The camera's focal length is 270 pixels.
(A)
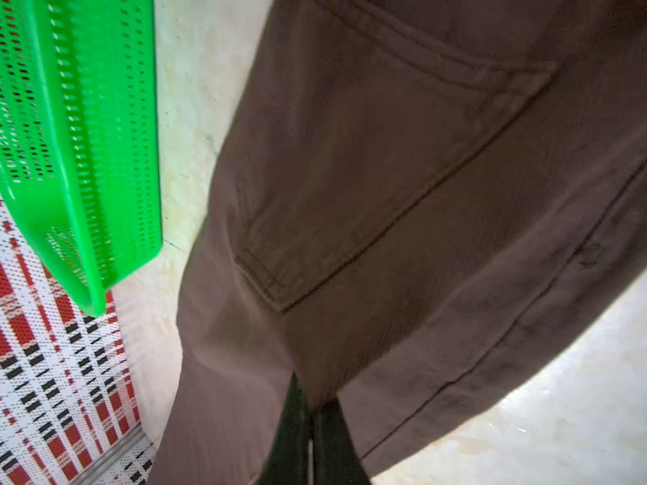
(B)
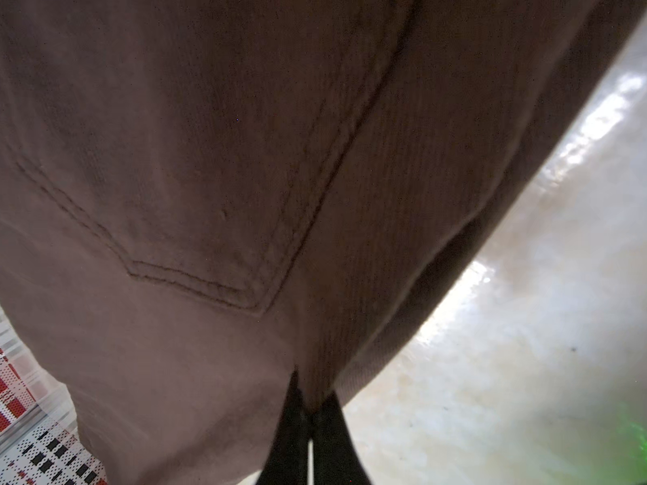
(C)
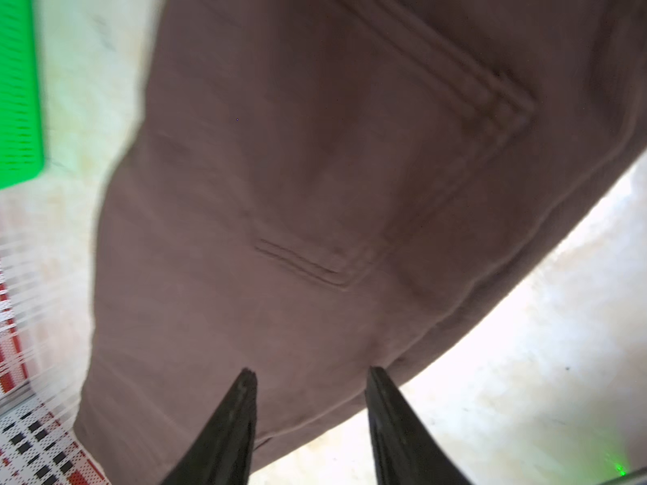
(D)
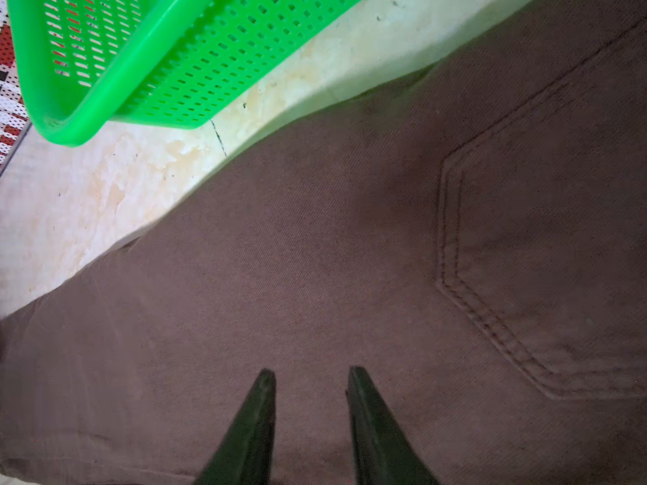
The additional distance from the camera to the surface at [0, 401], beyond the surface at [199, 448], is 22.2 centimeters.
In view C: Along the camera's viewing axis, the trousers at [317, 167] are 13.5 centimeters out.
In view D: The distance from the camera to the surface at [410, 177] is 14.7 centimeters.
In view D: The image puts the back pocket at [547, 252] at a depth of 12.4 centimeters.
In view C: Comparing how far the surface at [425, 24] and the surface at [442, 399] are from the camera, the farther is the surface at [442, 399].
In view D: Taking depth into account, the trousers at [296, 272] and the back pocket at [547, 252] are 12.6 centimeters apart.
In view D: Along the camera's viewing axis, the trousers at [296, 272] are 17.5 centimeters out.
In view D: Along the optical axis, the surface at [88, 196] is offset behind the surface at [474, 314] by 19.0 centimeters.
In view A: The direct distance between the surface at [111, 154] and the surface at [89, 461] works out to 91.2 centimeters.
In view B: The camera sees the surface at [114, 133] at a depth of 9.5 centimeters.
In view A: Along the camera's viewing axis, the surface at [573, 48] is 10.6 centimeters out.
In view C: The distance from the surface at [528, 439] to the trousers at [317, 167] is 17.5 centimeters.
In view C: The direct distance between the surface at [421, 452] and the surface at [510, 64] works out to 11.5 centimeters.
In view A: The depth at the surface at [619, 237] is 12.3 centimeters.
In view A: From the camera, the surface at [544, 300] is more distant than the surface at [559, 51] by 4.0 centimeters.
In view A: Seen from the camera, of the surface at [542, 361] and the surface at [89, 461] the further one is the surface at [89, 461].
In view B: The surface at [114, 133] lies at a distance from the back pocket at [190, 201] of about 3.6 centimeters.
